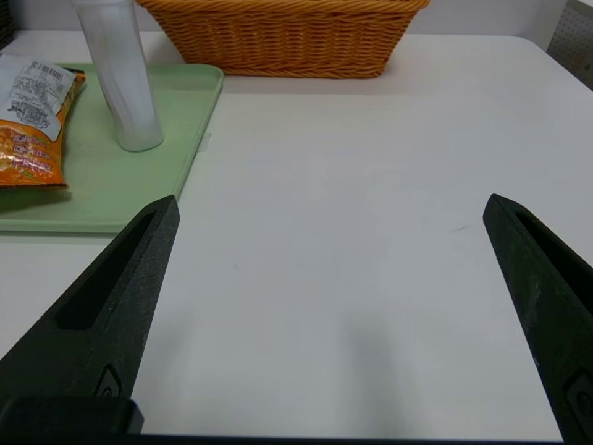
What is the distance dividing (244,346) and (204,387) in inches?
1.10

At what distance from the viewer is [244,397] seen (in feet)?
0.61

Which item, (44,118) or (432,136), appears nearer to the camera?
(44,118)

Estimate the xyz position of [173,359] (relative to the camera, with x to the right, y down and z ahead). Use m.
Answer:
(-0.062, 0.069, 0.199)

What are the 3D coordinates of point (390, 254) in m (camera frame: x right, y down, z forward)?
(0.059, 0.020, 0.252)

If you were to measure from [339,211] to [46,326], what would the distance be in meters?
0.23

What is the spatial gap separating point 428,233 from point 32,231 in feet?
0.87

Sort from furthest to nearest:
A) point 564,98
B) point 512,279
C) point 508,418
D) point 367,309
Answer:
point 564,98 → point 367,309 → point 508,418 → point 512,279

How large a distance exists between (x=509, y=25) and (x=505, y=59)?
0.339 feet

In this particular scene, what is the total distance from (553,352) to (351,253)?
0.17 metres

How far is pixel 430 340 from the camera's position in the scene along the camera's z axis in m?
0.21

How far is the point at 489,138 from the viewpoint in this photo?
1.173 ft

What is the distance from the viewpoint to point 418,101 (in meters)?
0.41

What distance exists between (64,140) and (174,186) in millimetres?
132

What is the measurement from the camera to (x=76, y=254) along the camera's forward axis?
0.824 ft

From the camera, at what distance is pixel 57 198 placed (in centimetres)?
28.9

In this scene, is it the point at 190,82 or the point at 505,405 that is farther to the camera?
the point at 190,82

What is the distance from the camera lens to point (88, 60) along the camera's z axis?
1.594 feet

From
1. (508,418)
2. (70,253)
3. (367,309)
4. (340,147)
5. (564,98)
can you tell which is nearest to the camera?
(508,418)

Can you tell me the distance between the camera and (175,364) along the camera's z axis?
19.7 cm

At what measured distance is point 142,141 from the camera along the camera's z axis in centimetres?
32.7

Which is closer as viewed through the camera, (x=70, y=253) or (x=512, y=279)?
(x=512, y=279)

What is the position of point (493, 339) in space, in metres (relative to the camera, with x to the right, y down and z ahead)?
(0.103, 0.061, 0.208)
